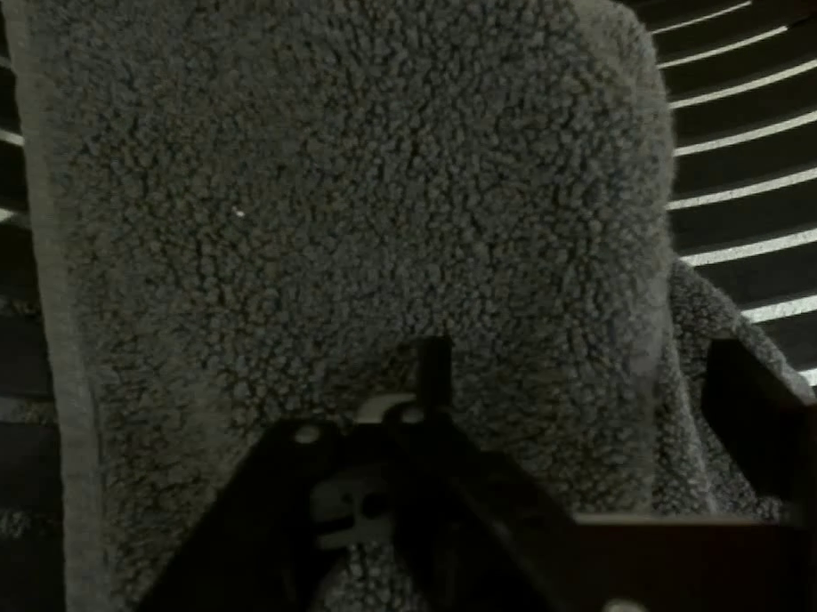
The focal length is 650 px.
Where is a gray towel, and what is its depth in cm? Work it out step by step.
Pixel: (342, 195)
Endpoints: (40, 294), (668, 224)
Size in the image = sqrt((668 - 40)^2 + (294 - 224)^2) = 632 px
Real size ≈ 15.7 cm
Distance from the camera = focal length * real size / size in the image = 650 * 15.7 / 632 = 16.1 cm
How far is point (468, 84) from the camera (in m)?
0.16
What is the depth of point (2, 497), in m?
0.15
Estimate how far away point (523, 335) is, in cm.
15.6
